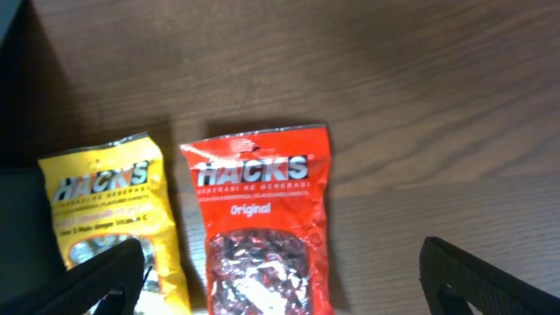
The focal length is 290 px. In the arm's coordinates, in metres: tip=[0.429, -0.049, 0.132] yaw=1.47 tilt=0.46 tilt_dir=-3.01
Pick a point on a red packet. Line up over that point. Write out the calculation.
Red packet: at (259, 170)
Going straight down, the gripper lands at: (295, 206)
Offset right in the picture ≈ -0.028 m
Offset up in the picture ≈ 0.026 m
Picture right, in the arm's axes = (cos(yaw), sin(yaw)) = (cos(1.47), sin(1.47)) = (0.101, 0.995)
Picture up, in the arm's axes = (-sin(yaw), cos(yaw)) = (-0.995, 0.101)
Move = offset right * picture right + offset up * picture up = -0.028 * (0.101, 0.995) + 0.026 * (-0.995, 0.101) = (-0.029, -0.025) m
Goal = tip + move = (0.429, -0.049) + (-0.029, -0.025) = (0.400, -0.074) m
Distance to move = sqrt((-0.029)^2 + (-0.025)^2) = 0.038 m
Lined up before the move (within 0.02 m)? 0.038 >= 0.02, so no
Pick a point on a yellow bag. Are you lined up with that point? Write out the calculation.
Yellow bag: at (106, 182)
Going straight down, the gripper lands at: (295, 206)
Offset right in the picture ≈ -0.157 m
Offset up in the picture ≈ 0.015 m
Picture right, in the arm's axes = (cos(yaw), sin(yaw)) = (cos(1.47), sin(1.47)) = (0.101, 0.995)
Picture up, in the arm's axes = (-sin(yaw), cos(yaw)) = (-0.995, 0.101)
Move = offset right * picture right + offset up * picture up = -0.157 * (0.101, 0.995) + 0.015 * (-0.995, 0.101) = (-0.031, -0.155) m
Goal = tip + move = (0.429, -0.049) + (-0.031, -0.155) = (0.398, -0.204) m
Distance to move = sqrt((-0.031)^2 + (-0.155)^2) = 0.158 m
Lined up (within 0.02 m)? 0.158 >= 0.02, so no
